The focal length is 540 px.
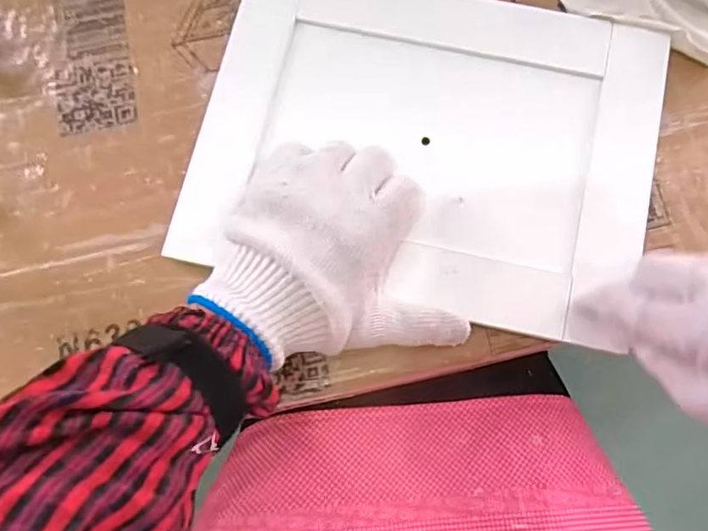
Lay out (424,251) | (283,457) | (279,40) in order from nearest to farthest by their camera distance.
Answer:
(424,251) → (279,40) → (283,457)

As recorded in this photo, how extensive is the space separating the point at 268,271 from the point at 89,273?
13.4 centimetres

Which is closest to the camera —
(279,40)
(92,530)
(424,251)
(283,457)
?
(92,530)

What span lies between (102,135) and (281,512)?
27.9cm

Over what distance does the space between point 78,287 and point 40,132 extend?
0.355 ft

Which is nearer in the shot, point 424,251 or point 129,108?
point 424,251

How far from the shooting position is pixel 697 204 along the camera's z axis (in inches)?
12.64

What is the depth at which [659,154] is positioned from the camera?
332 mm

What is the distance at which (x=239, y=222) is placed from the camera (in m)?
0.305

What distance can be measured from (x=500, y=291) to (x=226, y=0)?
274mm

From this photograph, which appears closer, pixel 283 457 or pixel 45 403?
pixel 45 403

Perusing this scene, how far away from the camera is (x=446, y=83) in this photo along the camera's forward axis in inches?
13.91

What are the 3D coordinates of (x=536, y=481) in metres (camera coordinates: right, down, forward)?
(0.132, 0.155, 0.377)

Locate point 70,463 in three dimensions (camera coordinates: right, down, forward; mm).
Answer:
(-98, 70, 206)

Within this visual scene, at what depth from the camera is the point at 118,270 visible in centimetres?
36.2

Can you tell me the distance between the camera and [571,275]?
12.42 inches

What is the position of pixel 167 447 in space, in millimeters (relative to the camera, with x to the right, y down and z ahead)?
(-72, 72, 227)

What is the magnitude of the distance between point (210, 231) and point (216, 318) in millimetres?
79

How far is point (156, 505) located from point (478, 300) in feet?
0.641

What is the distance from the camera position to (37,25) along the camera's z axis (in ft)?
1.300

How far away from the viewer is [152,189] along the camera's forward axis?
0.368m

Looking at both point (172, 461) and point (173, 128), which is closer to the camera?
point (172, 461)

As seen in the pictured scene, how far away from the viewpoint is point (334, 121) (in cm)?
35.3
